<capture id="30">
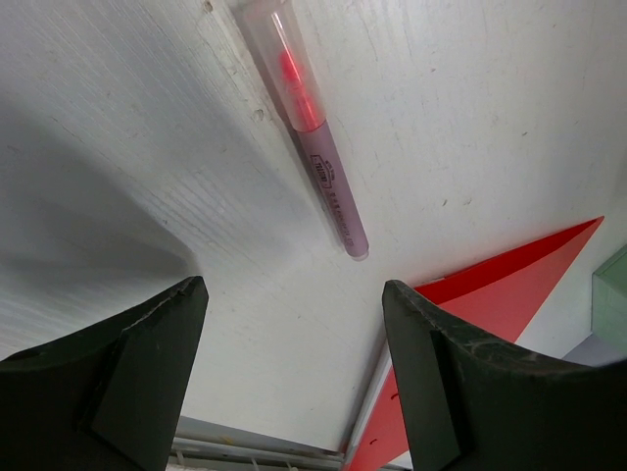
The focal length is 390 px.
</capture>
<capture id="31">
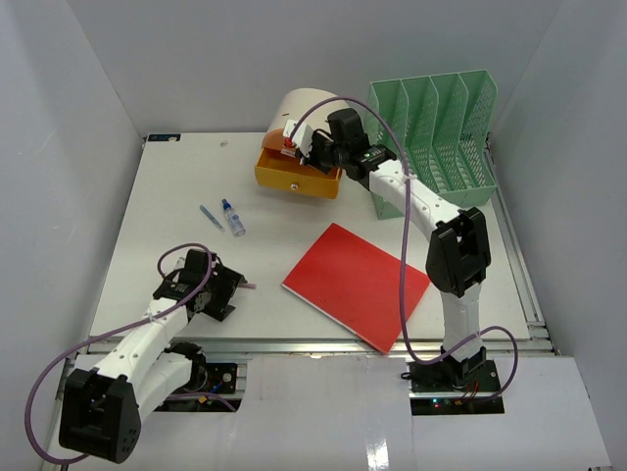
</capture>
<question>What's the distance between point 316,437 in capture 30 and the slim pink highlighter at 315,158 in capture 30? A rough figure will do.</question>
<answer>288 mm</answer>
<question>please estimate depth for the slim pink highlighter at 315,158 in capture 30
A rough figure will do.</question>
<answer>137 mm</answer>
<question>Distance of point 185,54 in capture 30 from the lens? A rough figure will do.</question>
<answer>104 mm</answer>
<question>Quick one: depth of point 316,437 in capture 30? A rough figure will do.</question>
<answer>339 mm</answer>
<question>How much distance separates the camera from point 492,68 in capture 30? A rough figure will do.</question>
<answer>163 mm</answer>
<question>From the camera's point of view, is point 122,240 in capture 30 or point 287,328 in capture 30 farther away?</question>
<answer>point 287,328 in capture 30</answer>
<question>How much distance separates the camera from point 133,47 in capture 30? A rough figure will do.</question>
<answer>98 mm</answer>
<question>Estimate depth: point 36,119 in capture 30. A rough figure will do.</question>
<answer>98 mm</answer>
